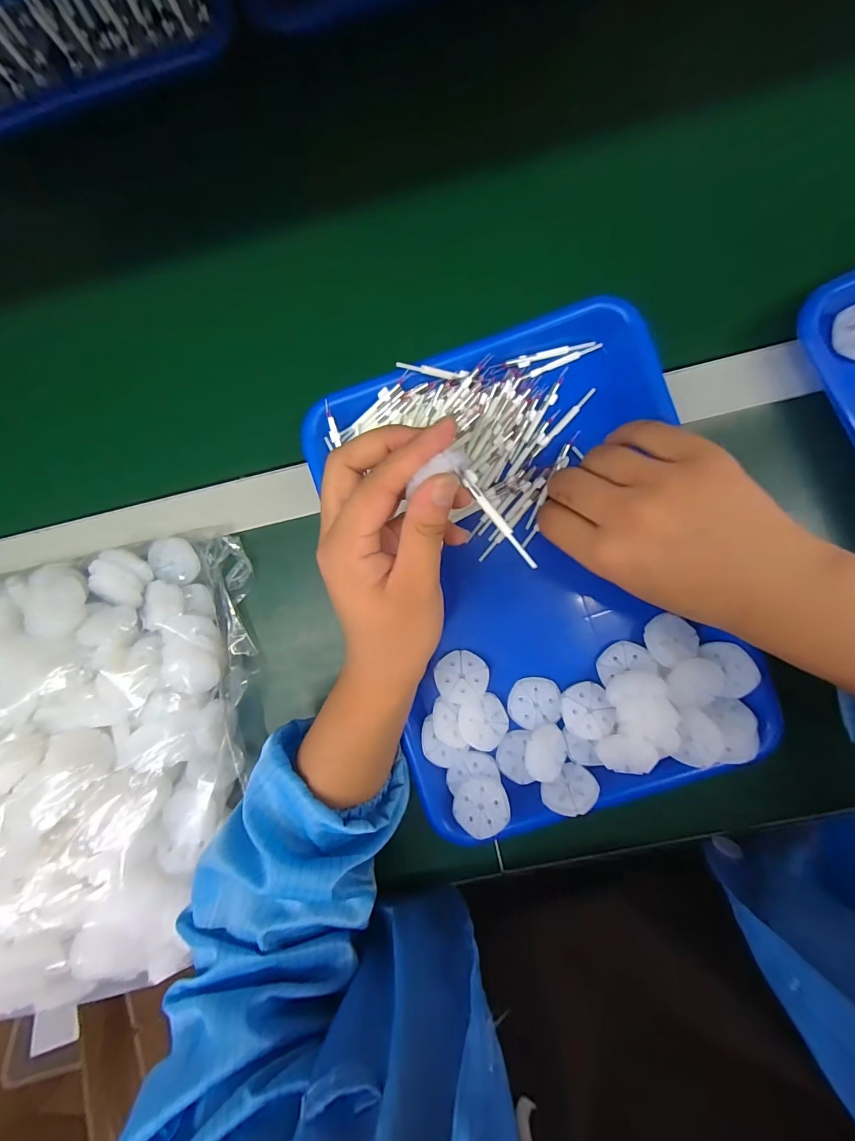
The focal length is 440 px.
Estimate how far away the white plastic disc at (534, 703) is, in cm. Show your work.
Edge pixels: (507, 703), (560, 703)
True size ≈ 3.9 cm
Size in pixels = 560 - 507 = 53 px
Depth = focal length * true size / size in pixels = 440 * 3.9 / 53 = 32.4 cm
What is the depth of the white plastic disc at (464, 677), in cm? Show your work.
Edge pixels: (433, 676), (489, 676)
True size ≈ 4.1 cm
Size in pixels = 489 - 433 = 56 px
Depth = focal length * true size / size in pixels = 440 * 4.1 / 56 = 32.2 cm
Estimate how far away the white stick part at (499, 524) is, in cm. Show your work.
Edge pixels: (462, 470), (530, 568)
True size ≈ 6.1 cm
Size in pixels = sqrt((530 - 462)^2 + (568 - 470)^2) = 119 px
Depth = focal length * true size / size in pixels = 440 * 6.1 / 119 = 22.6 cm
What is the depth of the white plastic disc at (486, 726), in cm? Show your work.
Edge pixels: (485, 692), (485, 752)
True size ≈ 4.2 cm
Size in pixels = 752 - 692 = 60 px
Depth = focal length * true size / size in pixels = 440 * 4.2 / 60 = 30.8 cm
